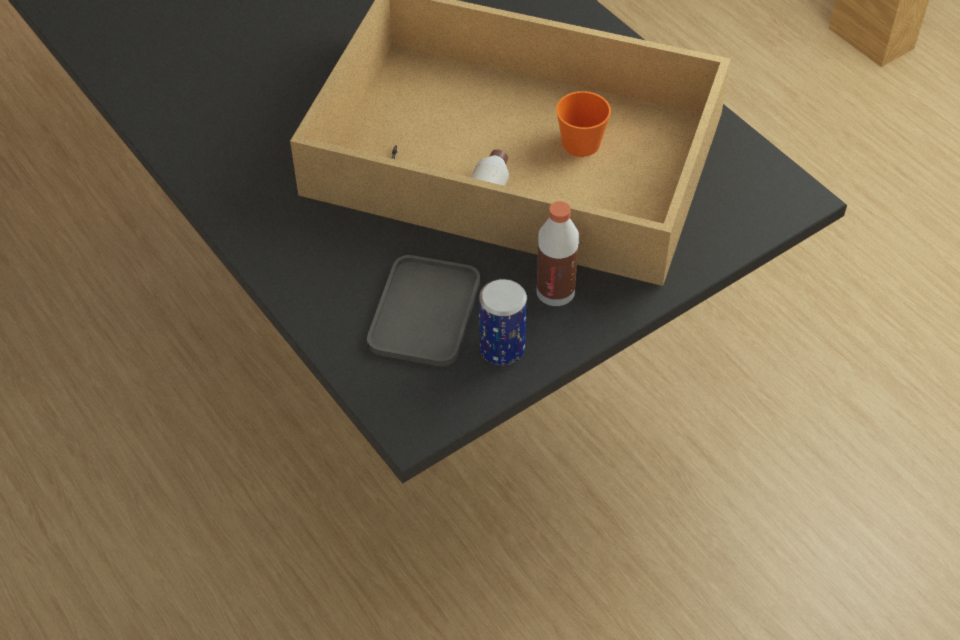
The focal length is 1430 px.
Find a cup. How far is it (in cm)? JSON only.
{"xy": [582, 122], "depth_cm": 236.2}
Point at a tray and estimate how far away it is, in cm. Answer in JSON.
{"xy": [424, 310], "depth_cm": 213.7}
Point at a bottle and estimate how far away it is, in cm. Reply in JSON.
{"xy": [557, 256], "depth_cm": 205.7}
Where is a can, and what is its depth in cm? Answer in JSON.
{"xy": [502, 322], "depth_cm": 199.3}
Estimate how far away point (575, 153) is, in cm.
233.3
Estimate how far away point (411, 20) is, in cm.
245.7
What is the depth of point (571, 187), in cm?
229.5
